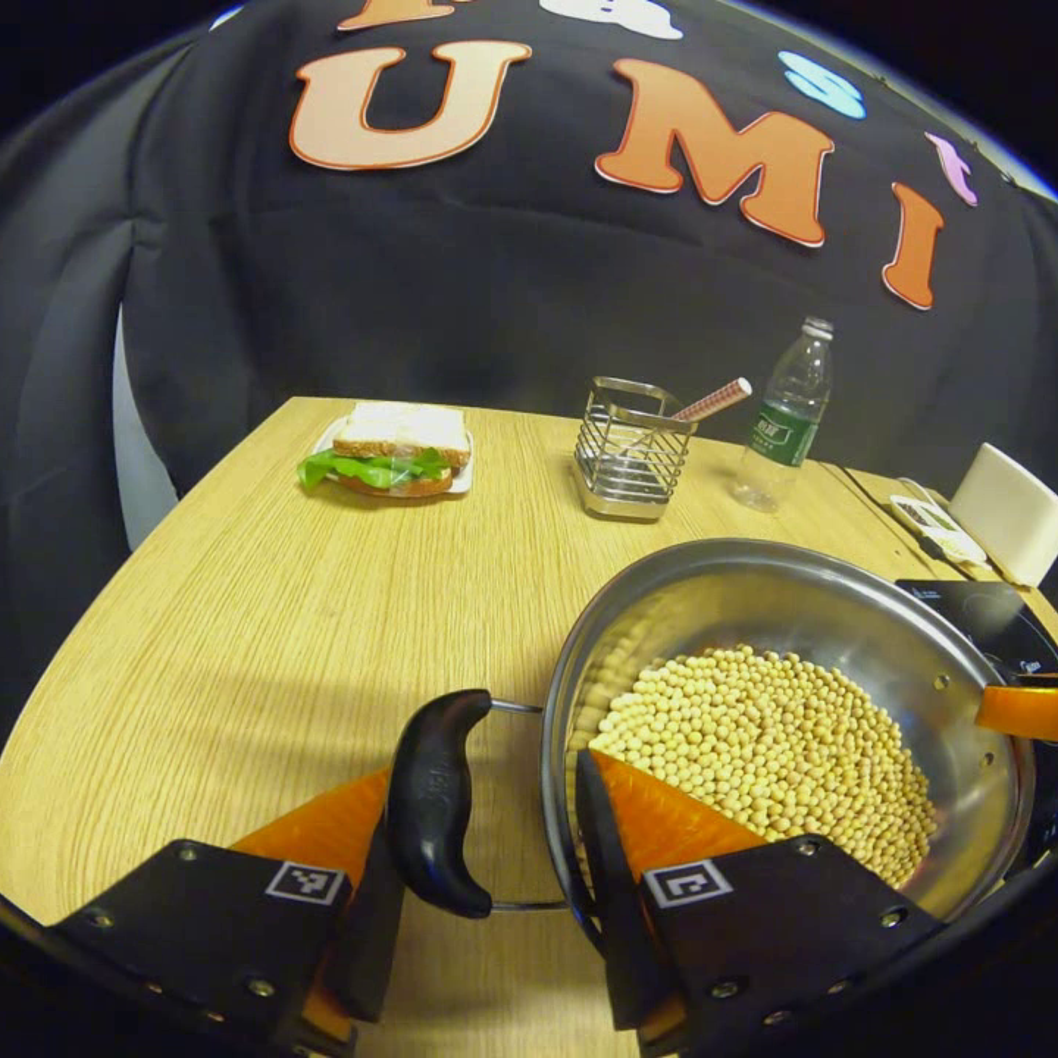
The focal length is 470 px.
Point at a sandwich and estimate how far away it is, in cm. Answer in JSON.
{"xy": [396, 453], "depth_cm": 35.1}
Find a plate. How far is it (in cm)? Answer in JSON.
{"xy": [462, 475], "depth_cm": 39.6}
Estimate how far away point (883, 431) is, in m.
0.589
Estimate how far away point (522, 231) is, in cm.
48.7
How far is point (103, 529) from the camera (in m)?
0.500
